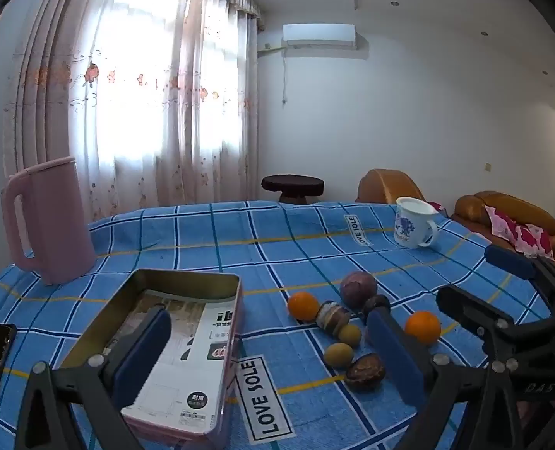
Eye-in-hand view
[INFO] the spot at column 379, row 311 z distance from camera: 3.8 inches
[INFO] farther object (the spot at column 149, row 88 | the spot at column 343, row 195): The spot at column 343, row 195
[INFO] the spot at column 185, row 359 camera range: 7.7 inches
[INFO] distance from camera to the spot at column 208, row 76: 60.5 inches
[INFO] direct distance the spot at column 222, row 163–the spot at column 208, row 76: 32.2 inches
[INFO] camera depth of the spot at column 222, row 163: 81.8 inches
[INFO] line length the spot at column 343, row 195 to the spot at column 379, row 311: 102.1 inches
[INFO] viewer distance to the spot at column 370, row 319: 4.0 inches
